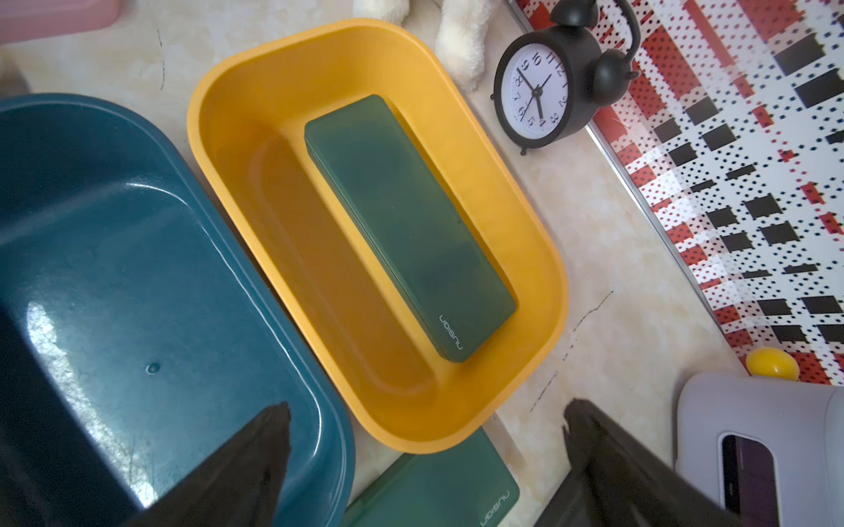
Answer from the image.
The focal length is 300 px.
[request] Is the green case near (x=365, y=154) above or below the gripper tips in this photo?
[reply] above
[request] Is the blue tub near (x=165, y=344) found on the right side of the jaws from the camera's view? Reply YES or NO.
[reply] NO
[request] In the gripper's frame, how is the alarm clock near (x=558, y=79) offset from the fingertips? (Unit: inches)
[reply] 4 inches to the right, then 4 inches up, then 9 inches forward
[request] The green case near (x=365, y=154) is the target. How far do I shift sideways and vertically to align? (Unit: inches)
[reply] 2 inches to the left, then 2 inches up
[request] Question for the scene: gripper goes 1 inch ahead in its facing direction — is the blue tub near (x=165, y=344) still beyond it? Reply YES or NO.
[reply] YES
